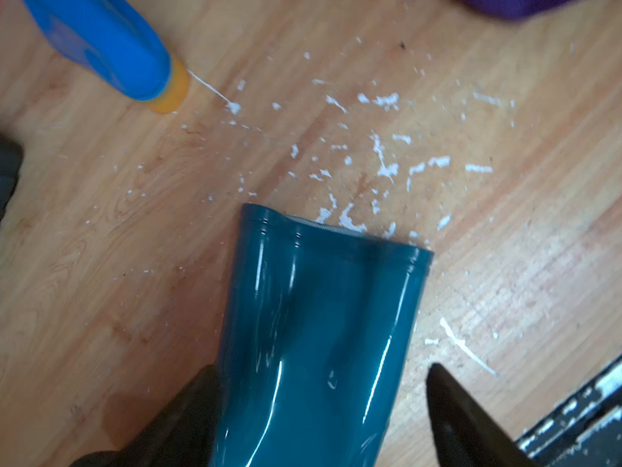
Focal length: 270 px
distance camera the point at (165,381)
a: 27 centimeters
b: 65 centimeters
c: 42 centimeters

a

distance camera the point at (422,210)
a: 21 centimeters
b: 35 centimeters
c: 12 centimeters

a

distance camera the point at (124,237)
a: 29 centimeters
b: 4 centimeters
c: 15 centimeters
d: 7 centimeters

a

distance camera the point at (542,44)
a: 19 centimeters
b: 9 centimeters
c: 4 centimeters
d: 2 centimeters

a

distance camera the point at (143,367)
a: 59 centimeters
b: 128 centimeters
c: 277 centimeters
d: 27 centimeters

d

